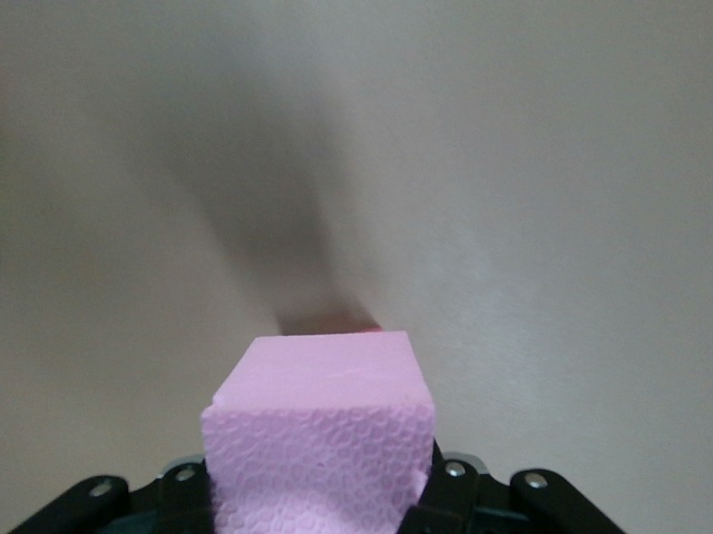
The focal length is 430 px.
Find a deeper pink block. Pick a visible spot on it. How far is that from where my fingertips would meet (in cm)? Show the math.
Where the fingertips would meet: at (330, 425), depth ≈ 16.4 cm
Deeper pink block: at (318, 427), depth ≈ 11.0 cm
Ahead = object depth - fingertip depth = 11.0 - 16.4 = -5.4 cm
Right of the fingertips ≈ 0.0 cm
Down from the fingertips ≈ -1.9 cm
Total distance = √(ahead² + right² + down²) = √((-5.4)² + 0.0² + (-1.9)²) = 5.7 cm
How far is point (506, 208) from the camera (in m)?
0.299
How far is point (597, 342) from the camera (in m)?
0.310
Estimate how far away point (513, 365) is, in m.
0.314
